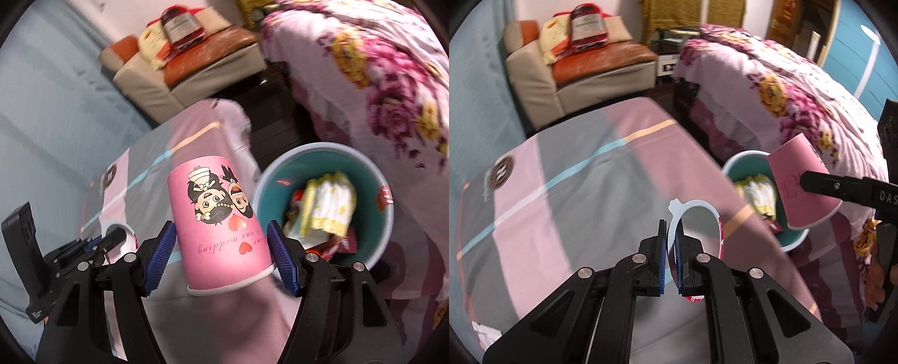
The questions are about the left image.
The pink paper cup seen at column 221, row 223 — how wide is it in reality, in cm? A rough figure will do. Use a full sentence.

The physical width of the pink paper cup seen at column 221, row 223 comes out to 5 cm.

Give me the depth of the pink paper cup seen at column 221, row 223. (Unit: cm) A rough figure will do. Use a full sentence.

From the viewpoint of this photo, the pink paper cup seen at column 221, row 223 is 9 cm away.

